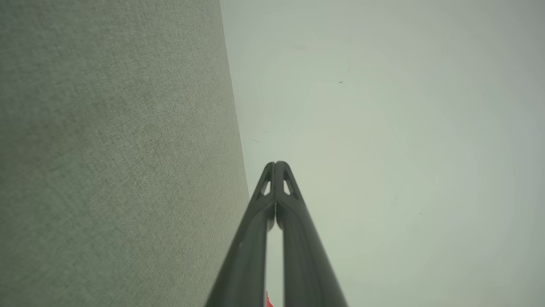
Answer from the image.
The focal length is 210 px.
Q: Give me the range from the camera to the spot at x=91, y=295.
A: 13.7 cm.
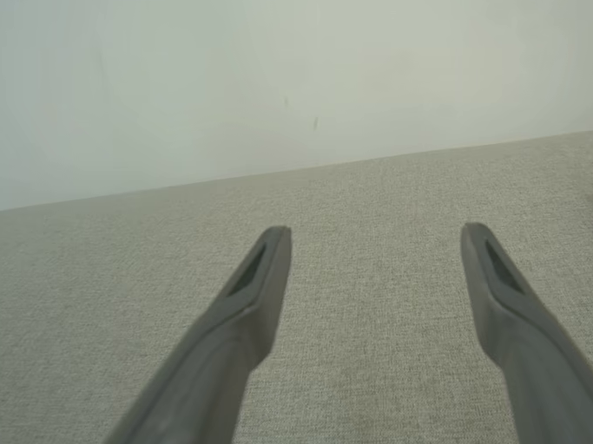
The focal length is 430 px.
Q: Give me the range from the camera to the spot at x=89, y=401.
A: 24.6 cm.
